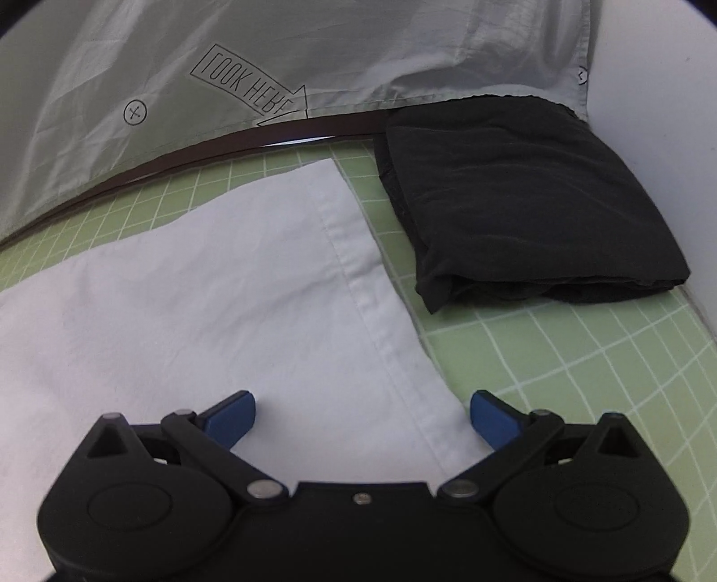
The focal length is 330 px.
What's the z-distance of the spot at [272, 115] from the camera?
28.4 centimetres
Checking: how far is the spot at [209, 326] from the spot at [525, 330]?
17.7 centimetres
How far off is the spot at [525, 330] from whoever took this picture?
18.5 centimetres
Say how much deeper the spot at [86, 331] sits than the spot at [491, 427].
3.9 centimetres
